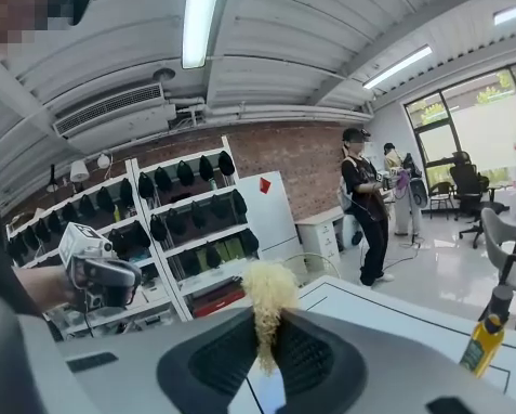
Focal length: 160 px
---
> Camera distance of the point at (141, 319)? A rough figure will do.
1.3 m
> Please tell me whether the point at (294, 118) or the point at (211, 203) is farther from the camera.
the point at (294, 118)
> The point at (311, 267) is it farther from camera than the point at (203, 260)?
yes
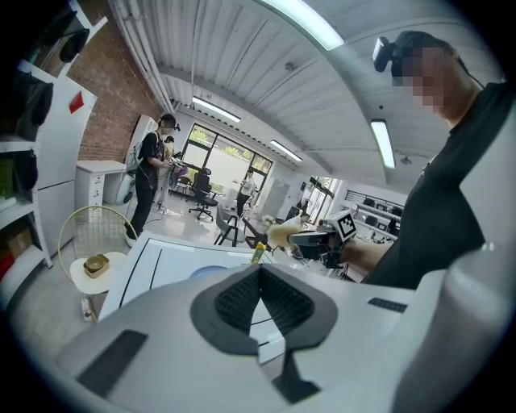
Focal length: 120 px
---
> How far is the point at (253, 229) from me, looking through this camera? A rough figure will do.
1.7 m
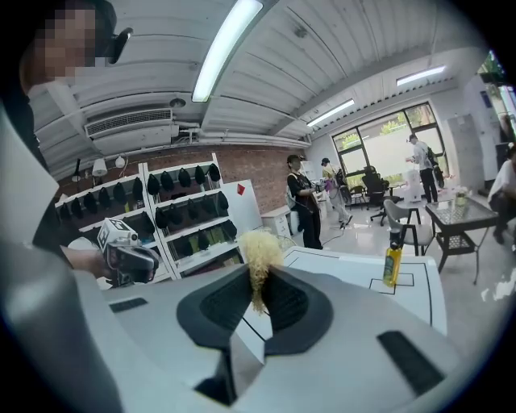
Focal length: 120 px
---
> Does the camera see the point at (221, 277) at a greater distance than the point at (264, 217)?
no
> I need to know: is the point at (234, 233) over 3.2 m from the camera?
no
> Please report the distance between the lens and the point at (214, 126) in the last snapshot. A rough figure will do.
2.2 m
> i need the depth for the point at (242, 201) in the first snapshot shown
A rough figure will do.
1.6 m
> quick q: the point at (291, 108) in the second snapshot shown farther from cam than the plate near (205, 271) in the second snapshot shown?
yes
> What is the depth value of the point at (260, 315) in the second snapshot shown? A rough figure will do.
0.4 m
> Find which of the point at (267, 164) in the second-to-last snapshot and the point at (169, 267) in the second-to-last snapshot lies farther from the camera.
the point at (267, 164) in the second-to-last snapshot
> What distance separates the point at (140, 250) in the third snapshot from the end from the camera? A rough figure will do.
1.5 m
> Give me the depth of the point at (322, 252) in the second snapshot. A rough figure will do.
0.3 m
